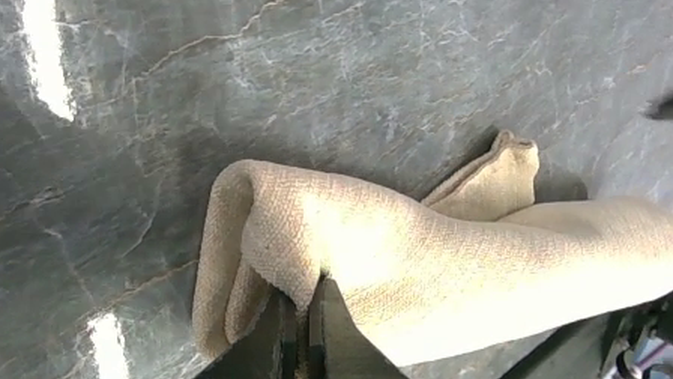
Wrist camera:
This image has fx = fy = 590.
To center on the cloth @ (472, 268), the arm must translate right.
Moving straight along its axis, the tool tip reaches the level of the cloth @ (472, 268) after 0.020 m.
